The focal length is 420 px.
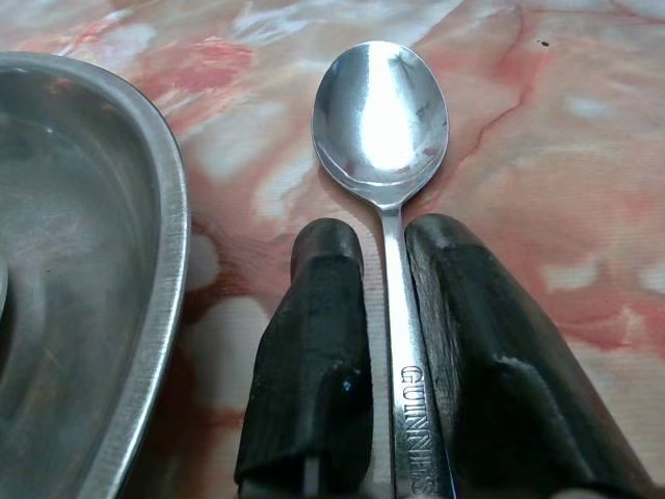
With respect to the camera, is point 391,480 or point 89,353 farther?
point 89,353

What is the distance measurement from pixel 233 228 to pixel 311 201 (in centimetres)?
2.3

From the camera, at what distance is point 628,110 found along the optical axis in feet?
0.434

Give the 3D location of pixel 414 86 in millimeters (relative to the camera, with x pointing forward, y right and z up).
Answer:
(133, 26, 50)

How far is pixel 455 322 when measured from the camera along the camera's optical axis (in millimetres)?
65

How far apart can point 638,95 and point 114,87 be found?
6.27 inches

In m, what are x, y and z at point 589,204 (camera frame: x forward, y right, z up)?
(0.111, 0.069, 0.010)

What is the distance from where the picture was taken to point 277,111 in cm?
15.0

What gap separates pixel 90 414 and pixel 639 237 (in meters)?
0.133

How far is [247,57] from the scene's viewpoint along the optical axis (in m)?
0.180

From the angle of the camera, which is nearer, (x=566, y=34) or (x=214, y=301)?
(x=214, y=301)

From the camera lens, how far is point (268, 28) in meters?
0.194

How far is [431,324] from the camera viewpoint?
0.082 metres

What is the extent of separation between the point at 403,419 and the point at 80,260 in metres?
0.093

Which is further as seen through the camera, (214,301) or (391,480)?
(214,301)

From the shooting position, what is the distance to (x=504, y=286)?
0.239ft

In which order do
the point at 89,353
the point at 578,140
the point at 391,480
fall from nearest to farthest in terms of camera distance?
the point at 391,480 → the point at 89,353 → the point at 578,140

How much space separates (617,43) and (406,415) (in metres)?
0.161

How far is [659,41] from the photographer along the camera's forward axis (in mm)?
154

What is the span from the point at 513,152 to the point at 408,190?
0.112 ft

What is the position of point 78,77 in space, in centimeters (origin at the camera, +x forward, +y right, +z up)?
(11.2, -6.8, 4.5)

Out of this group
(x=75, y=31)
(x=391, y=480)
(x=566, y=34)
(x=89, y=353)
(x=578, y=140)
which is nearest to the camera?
(x=391, y=480)

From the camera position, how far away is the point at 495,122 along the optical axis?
13.3cm
